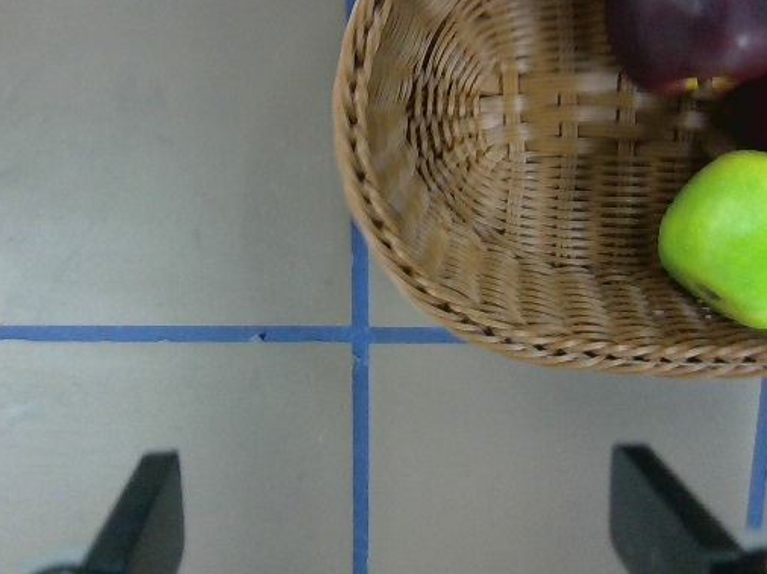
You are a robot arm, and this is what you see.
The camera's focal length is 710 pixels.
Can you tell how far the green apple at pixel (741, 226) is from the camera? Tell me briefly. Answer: 0.322 m or so.
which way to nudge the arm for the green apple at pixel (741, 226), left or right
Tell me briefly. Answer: Confirmed: right.
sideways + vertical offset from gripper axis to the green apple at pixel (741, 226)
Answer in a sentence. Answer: The gripper should go 0.171 m to the right and 0.032 m up.
